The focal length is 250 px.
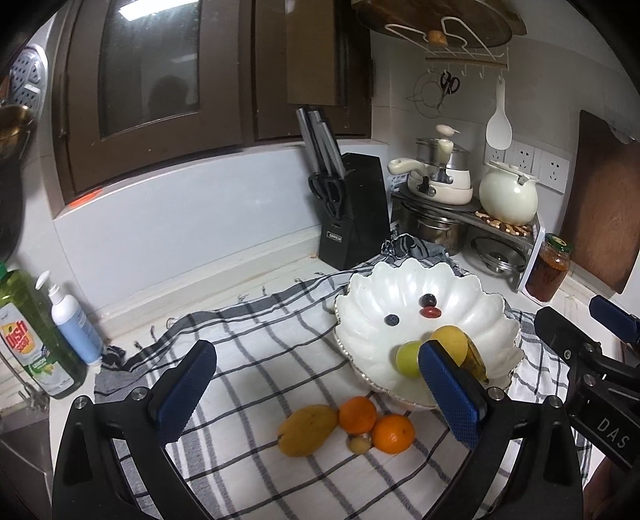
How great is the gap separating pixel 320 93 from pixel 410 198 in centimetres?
34.4

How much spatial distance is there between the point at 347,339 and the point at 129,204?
0.391 m

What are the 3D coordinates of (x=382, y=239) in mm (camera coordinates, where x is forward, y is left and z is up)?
(551, -151, 74)

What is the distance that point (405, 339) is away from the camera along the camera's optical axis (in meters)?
0.351

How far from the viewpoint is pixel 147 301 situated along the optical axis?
0.374 meters

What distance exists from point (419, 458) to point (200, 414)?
0.272 metres

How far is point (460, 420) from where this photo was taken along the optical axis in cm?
6.3

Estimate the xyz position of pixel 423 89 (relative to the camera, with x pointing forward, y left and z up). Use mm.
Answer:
(496, -293, 504)

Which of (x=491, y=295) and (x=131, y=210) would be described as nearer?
(x=131, y=210)

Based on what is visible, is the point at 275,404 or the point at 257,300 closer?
the point at 275,404

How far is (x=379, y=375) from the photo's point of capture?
29.3cm

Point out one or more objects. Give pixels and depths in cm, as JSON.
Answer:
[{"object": "checked cloth", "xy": [248, 340], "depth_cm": 36.1}, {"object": "small pale fruit", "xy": [359, 444], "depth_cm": 21.4}, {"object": "mango", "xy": [307, 430], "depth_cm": 21.7}]

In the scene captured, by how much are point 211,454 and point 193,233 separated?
0.353m

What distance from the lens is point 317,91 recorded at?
478mm

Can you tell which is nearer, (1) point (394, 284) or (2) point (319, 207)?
(1) point (394, 284)

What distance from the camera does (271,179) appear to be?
1.461ft

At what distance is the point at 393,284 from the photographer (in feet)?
1.354

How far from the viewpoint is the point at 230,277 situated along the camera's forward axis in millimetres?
468
